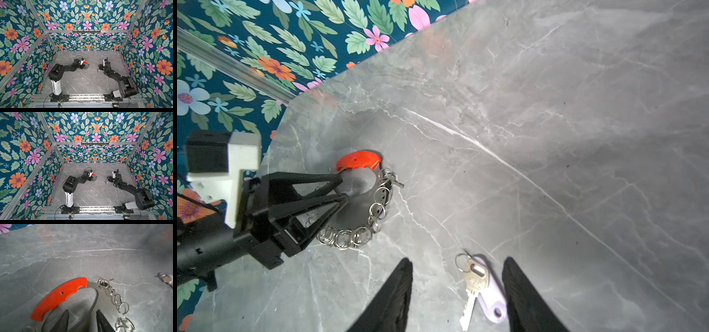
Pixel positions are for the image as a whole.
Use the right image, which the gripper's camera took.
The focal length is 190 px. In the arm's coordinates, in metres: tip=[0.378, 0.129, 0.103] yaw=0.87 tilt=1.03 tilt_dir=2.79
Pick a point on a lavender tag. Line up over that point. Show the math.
Lavender tag: pixel (492, 297)
Where the gripper would land: (503, 263)
Offset right in the image ≈ -0.010 m
Offset up in the image ≈ -0.023 m
Image right, in the arm's axes = (cos(yaw), sin(yaw)) = (cos(0.87), sin(0.87)) = (0.645, 0.764)
Image up, in the arm's axes = (-sin(yaw), cos(yaw)) = (-0.764, 0.645)
Move = offset right × image right + offset up × image up = -0.010 × (0.645, 0.764) + (-0.023) × (-0.764, 0.645) = (0.011, -0.022) m
Target = tip + move = (0.378, 0.129) + (0.011, -0.022) = (0.389, 0.107) m
Length of the move = √(0.011² + (-0.022)²) = 0.025 m
Lined up before moving (within 0.02 m)? 0.025 ≥ 0.02, so no
